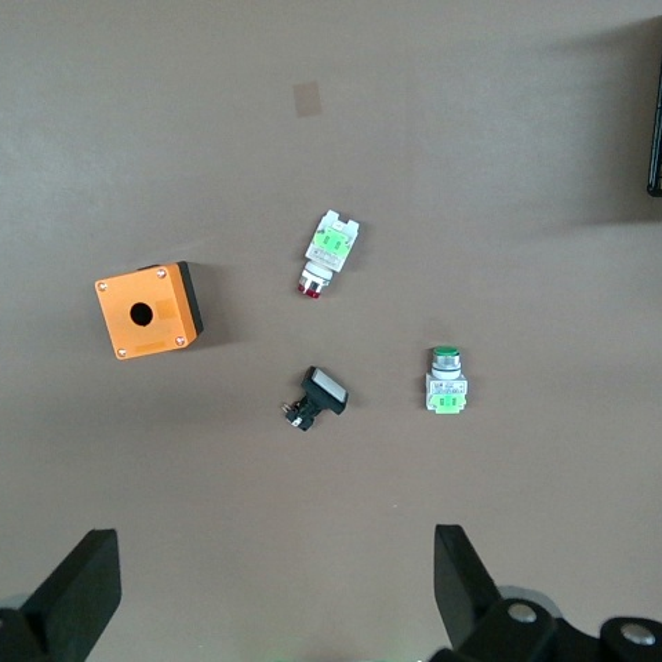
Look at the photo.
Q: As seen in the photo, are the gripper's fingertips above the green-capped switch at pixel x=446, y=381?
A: No.
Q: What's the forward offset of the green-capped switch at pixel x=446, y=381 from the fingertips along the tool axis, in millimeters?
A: Approx. 370 mm.
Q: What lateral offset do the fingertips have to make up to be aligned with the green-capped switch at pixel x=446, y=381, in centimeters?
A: Right 14.1 cm.
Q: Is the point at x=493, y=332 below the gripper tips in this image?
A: No.
